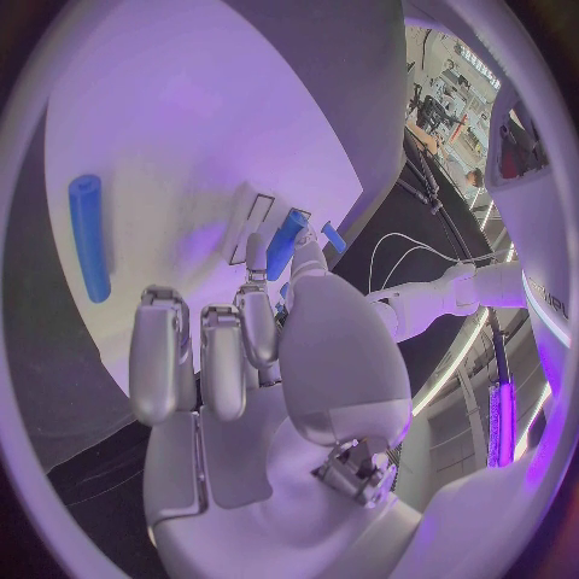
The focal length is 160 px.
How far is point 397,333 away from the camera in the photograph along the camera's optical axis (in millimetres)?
326

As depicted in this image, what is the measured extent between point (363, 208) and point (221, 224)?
0.41 meters

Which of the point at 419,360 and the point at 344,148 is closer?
the point at 344,148

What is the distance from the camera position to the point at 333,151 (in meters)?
0.14

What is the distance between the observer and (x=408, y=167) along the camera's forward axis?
0.55m

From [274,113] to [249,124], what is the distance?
19 mm

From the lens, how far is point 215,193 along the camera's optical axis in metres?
0.09

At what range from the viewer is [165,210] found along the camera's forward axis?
72 mm

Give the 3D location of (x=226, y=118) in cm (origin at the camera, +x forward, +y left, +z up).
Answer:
(6.3, 2.9, 7.0)

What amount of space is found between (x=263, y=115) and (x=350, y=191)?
0.719ft

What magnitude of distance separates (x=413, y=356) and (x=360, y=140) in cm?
110.5

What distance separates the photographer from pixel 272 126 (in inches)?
3.29

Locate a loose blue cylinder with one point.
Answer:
(87, 235)

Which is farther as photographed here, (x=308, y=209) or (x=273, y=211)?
(x=308, y=209)

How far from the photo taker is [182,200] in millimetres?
77

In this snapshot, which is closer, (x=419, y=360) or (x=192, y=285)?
(x=192, y=285)

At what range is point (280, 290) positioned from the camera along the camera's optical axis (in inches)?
12.01

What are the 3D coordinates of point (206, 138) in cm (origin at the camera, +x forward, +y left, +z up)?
(6.4, 3.9, 6.1)
